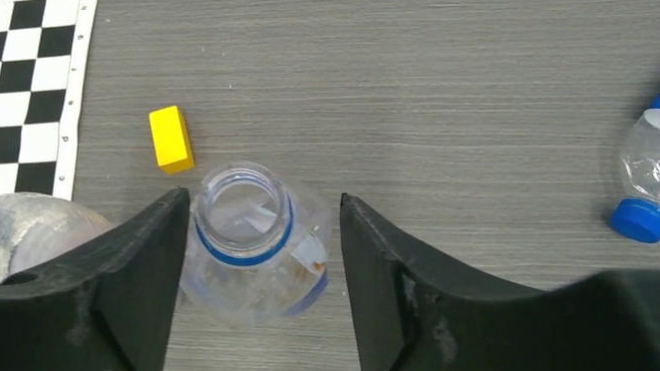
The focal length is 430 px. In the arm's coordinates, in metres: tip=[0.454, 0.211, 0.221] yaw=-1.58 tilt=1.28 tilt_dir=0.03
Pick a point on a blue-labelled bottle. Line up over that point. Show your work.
Blue-labelled bottle: pixel (657, 144)
Spot straight below the gripper: (297, 277)
Error right in the picture ~ 0.289 m
Error up in the picture ~ 0.101 m
Picture right, in the arm's axes = (cos(yaw), sin(yaw)) = (cos(-1.58), sin(-1.58)) = (-0.009, -1.000)
Picture up, in the arm's axes = (-sin(yaw), cos(yaw)) = (1.000, -0.009)
Move = error right * picture right + error up * picture up = 0.289 * (-0.009, -1.000) + 0.101 * (1.000, -0.009) = (0.098, -0.290) m
Target = tip + move = (0.454, 0.211) + (0.098, -0.290) = (0.552, -0.079) m
Length of the move = sqrt(0.098**2 + (-0.290)**2) = 0.306 m
Lined up already (within 0.02 m)? 0.306 >= 0.02, so no
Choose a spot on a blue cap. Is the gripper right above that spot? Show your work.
Blue cap: pixel (642, 220)
Spot straight below the gripper: (297, 277)
Error right in the picture ~ 0.241 m
Error up in the picture ~ 0.032 m
Picture right, in the arm's axes = (cos(yaw), sin(yaw)) = (cos(-1.58), sin(-1.58)) = (-0.009, -1.000)
Picture up, in the arm's axes = (-sin(yaw), cos(yaw)) = (1.000, -0.009)
Move = error right * picture right + error up * picture up = 0.241 * (-0.009, -1.000) + 0.032 * (1.000, -0.009) = (0.030, -0.241) m
Target = tip + move = (0.454, 0.211) + (0.030, -0.241) = (0.484, -0.030) m
Length of the move = sqrt(0.030**2 + (-0.241)**2) = 0.243 m
Lined up (within 0.02 m)? 0.243 >= 0.02, so no
